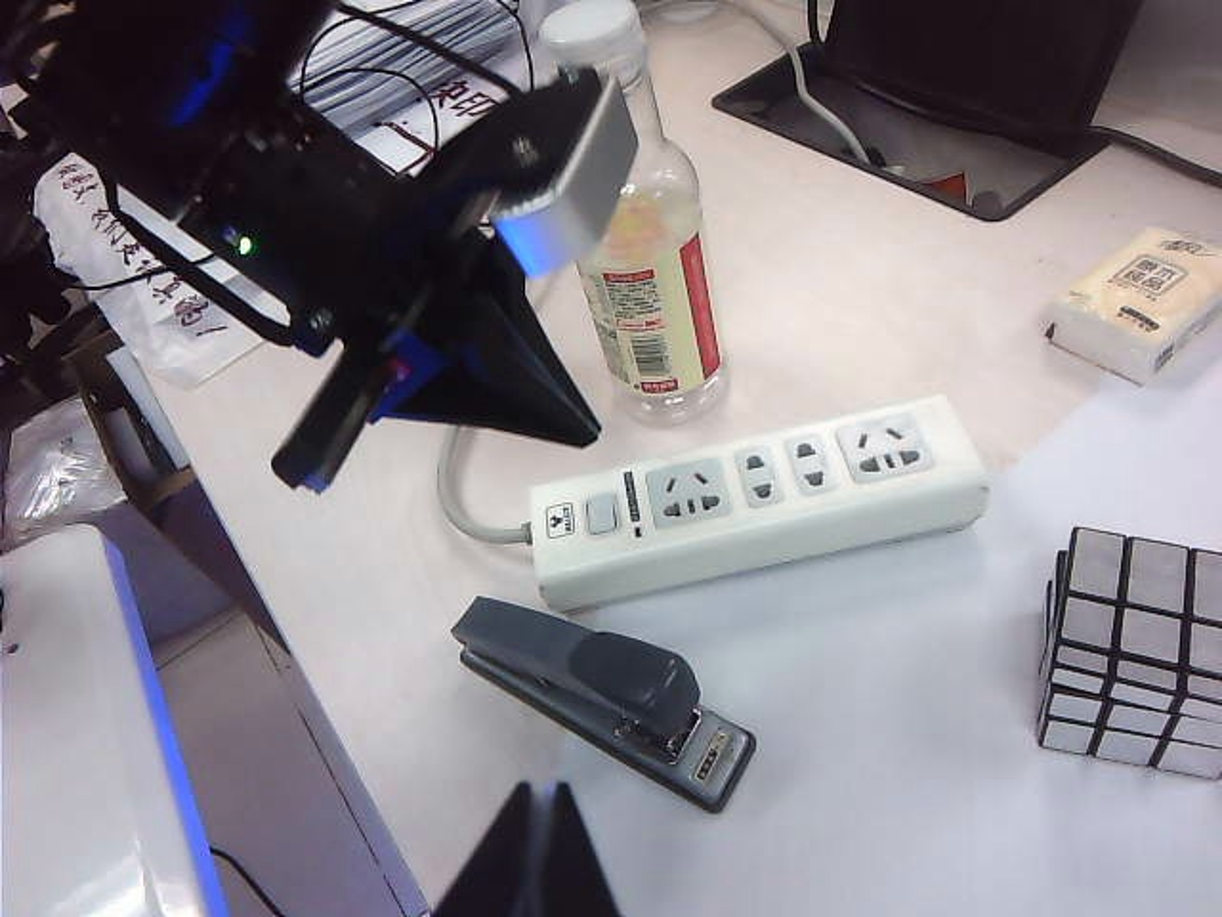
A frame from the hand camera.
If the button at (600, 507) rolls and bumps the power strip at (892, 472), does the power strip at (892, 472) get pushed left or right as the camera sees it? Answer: right
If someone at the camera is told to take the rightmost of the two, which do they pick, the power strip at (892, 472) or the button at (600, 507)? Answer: the power strip
